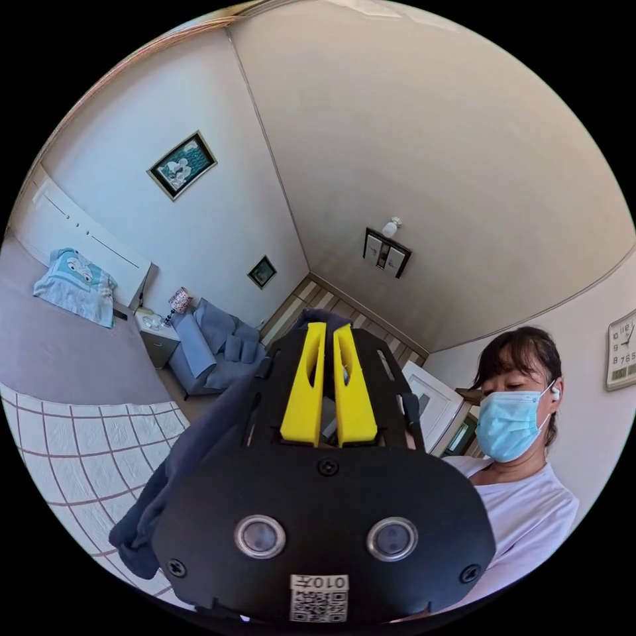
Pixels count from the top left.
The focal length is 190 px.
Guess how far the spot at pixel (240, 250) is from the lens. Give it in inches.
Around 99 inches.
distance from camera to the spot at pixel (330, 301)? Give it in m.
Around 4.58 metres.
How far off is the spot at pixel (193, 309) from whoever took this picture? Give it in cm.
Around 226 centimetres.
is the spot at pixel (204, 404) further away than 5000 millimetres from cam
No.
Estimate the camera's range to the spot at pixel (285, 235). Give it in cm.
Around 305 centimetres.
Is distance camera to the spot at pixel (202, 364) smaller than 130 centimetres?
No.
